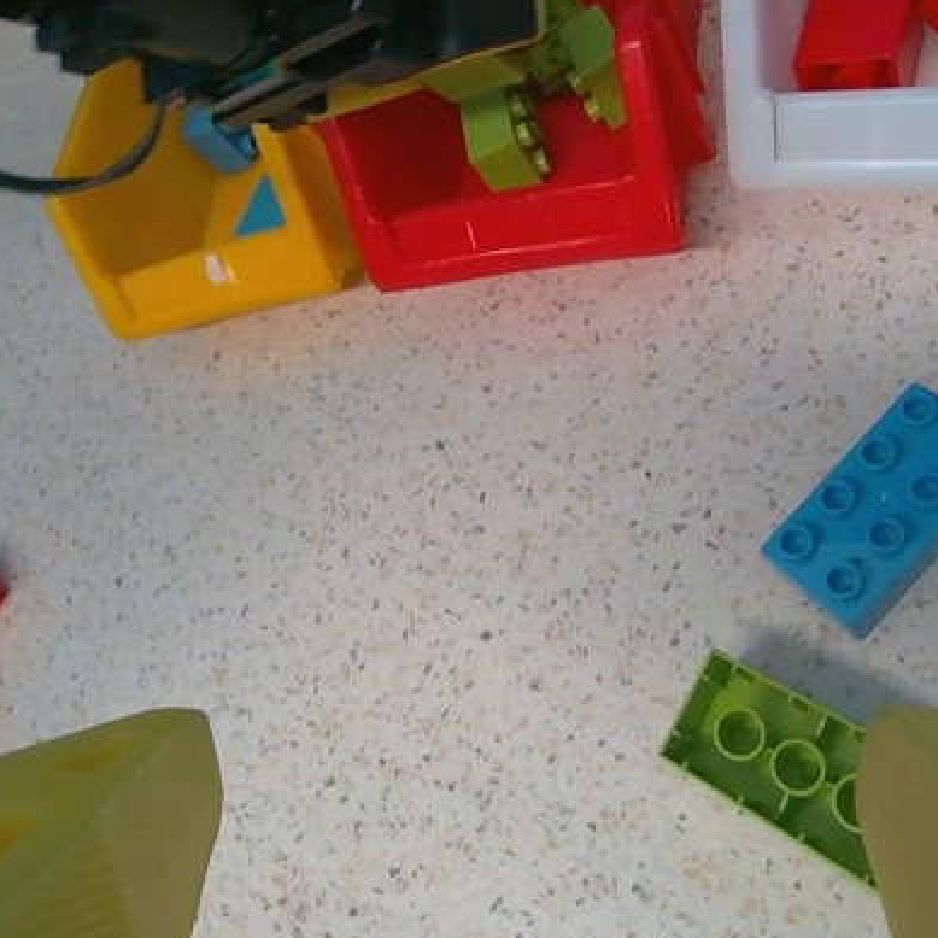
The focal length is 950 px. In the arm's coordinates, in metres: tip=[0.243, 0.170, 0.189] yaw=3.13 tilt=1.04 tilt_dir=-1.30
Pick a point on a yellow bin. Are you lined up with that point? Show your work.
Yellow bin: pixel (184, 261)
Going straight down, the gripper lands at: (832, 858)
Gap right in the picture ≈ -0.218 m
Gap up in the picture ≈ 0.227 m
Picture right, in the arm's axes = (cos(yaw), sin(yaw)) = (cos(3.13), sin(3.13)) = (-1.000, 0.012)
Picture up, in the arm's axes = (-sin(yaw), cos(yaw)) = (-0.012, -1.000)
Move = gap right * picture right + gap up * picture up = -0.218 * (-1.000, 0.012) + 0.227 * (-0.012, -1.000) = (0.215, -0.230) m
Goal = tip + move = (0.243, 0.170) + (0.215, -0.230) = (0.458, -0.060) m
Length of the move = sqrt(0.215^2 + (-0.230)^2) = 0.315 m
Lined up (within 0.02 m)? 0.315 >= 0.02, so no
